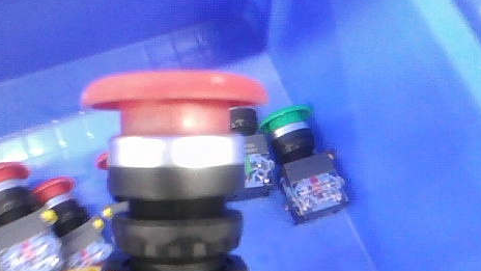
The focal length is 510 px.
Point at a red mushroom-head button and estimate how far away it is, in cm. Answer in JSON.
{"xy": [172, 89], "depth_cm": 8.8}
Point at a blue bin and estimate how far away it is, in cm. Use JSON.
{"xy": [405, 179], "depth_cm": 28.5}
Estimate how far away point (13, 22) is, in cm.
34.1
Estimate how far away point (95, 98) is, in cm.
9.5
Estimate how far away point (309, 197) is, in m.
0.34
